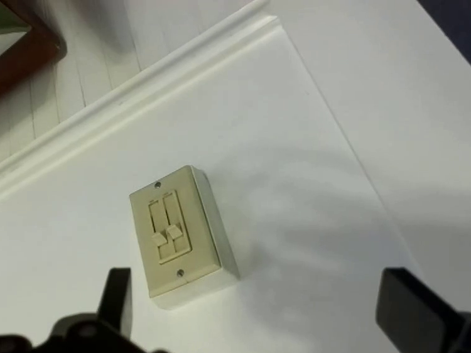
- Can the hand, opened 4 cm, get around the light switch at (185,252)? Return JSON.
- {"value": false}
- What is the length of the light switch at (185,252) at its widest or tallest, whichever is longer? I need it in centimetres. Return JSON.
- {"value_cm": 11.8}
